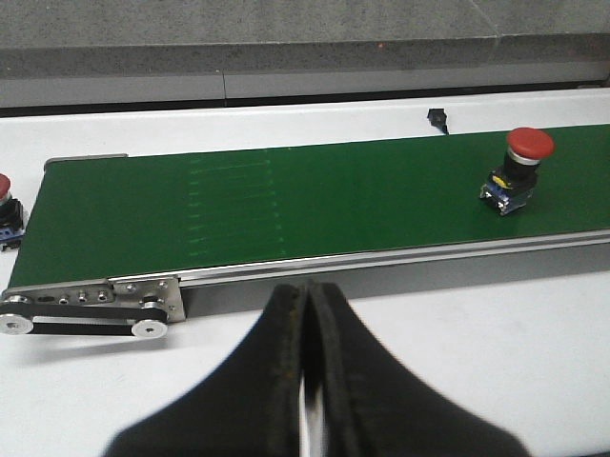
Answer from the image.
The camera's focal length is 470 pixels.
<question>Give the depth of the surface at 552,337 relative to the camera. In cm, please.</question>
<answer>I'd say 42.5 centimetres.</answer>
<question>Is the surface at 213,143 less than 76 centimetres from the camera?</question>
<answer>Yes.</answer>
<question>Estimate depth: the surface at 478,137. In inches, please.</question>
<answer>The depth is 20.1 inches.</answer>
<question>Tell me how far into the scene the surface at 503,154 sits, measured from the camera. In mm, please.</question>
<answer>Approximately 492 millimetres.</answer>
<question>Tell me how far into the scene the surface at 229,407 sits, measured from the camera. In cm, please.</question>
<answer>6.4 centimetres from the camera.</answer>
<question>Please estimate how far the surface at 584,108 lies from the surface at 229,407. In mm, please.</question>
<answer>About 768 millimetres.</answer>
